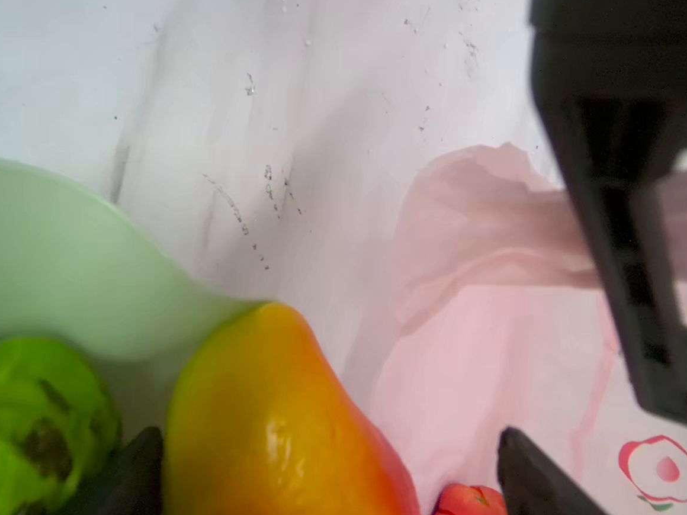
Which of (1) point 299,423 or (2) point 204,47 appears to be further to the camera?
(2) point 204,47

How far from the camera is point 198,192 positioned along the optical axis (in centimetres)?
15.1

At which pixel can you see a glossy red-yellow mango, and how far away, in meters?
(267, 446), 0.070 meters

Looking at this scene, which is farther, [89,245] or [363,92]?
[363,92]

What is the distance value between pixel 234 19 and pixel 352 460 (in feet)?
0.490

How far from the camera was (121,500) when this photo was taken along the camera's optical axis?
0.076 meters

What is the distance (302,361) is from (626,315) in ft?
0.189

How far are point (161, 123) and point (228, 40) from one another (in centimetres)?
4.2

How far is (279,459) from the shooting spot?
7.0 centimetres

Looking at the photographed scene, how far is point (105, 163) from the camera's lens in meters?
0.127

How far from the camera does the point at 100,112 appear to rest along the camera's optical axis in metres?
0.123

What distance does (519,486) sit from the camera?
0.089 m

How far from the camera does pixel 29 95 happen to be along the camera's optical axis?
110mm

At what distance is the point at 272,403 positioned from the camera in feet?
0.238

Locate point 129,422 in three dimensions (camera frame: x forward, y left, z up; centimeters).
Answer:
(10.0, 5.3, -3.7)

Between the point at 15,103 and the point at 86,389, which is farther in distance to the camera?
the point at 15,103

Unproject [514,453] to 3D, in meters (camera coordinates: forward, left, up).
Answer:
(0.090, -0.036, -0.038)

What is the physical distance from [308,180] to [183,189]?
0.060m
